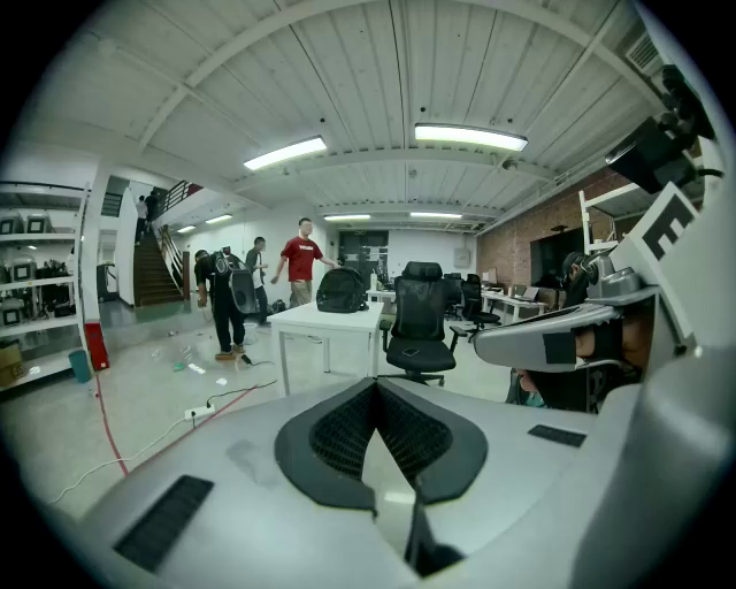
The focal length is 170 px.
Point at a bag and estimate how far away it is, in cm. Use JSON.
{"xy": [342, 291], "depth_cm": 111.8}
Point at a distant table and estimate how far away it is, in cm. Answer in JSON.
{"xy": [335, 321], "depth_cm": 88.6}
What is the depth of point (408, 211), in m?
4.082
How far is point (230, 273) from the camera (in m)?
1.498
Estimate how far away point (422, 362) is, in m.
1.128
